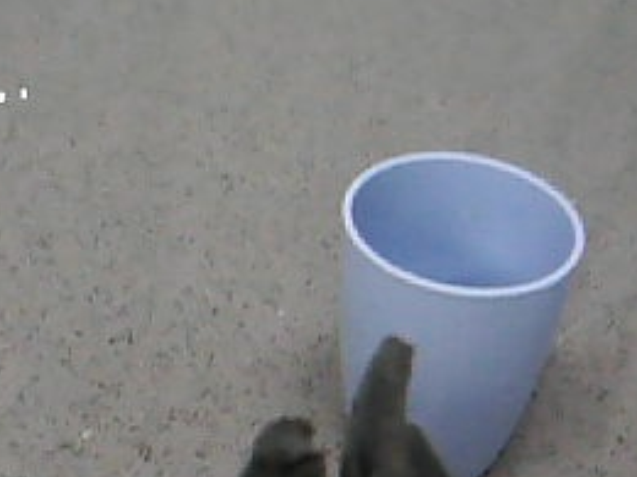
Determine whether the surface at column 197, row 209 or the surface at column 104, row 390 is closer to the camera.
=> The surface at column 104, row 390
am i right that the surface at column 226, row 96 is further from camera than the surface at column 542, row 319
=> Yes
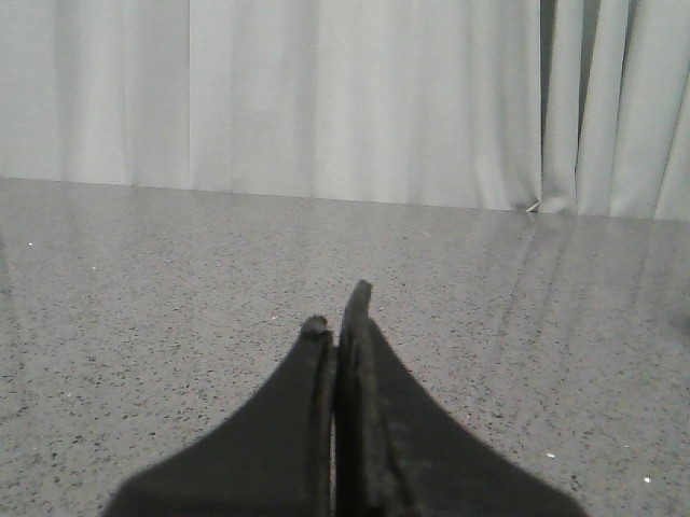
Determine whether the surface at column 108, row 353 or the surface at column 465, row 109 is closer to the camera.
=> The surface at column 108, row 353
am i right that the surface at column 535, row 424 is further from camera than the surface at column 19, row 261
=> No
